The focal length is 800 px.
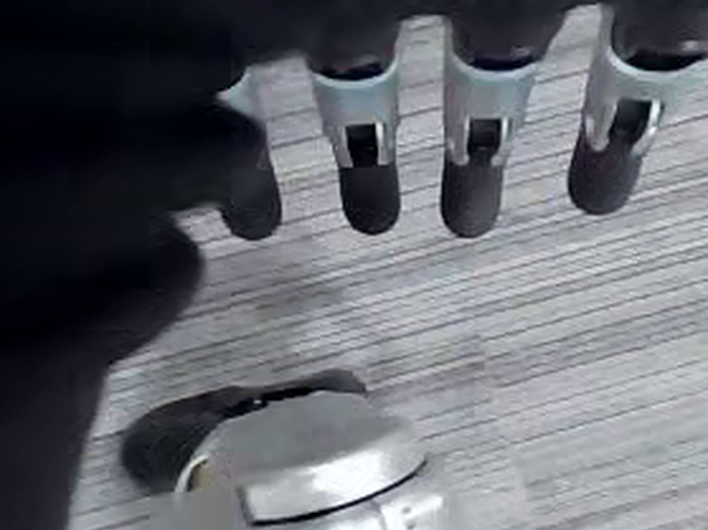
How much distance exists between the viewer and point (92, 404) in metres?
0.09

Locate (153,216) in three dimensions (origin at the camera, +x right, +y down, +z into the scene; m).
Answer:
(-0.018, -0.004, 0.073)

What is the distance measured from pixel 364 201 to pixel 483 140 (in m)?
0.04

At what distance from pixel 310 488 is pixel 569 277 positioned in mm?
337

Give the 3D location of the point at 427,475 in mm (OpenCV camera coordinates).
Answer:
(29, 82, 309)

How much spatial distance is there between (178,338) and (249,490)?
0.30 metres

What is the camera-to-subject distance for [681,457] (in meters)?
0.56

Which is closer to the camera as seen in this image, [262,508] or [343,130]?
[343,130]

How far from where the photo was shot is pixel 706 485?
56.0 centimetres

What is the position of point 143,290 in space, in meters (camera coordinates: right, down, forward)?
(-0.020, 0.002, 0.076)

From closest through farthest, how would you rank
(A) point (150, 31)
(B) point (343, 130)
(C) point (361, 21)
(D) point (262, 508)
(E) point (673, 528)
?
1. (A) point (150, 31)
2. (C) point (361, 21)
3. (B) point (343, 130)
4. (D) point (262, 508)
5. (E) point (673, 528)

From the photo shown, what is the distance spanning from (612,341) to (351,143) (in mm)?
426

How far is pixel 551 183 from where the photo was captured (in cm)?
57.8

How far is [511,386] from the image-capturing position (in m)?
0.57

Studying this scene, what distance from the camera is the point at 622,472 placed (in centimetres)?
56.1

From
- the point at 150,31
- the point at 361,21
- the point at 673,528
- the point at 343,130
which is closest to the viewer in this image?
the point at 150,31

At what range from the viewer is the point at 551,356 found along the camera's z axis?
567mm

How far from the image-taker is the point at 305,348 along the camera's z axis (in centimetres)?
56.8

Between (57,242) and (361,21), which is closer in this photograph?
(57,242)

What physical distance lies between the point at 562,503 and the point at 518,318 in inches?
5.29

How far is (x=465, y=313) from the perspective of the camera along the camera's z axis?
56.9cm

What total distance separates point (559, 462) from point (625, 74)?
0.47 metres

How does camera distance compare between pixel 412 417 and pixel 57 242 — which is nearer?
pixel 57 242
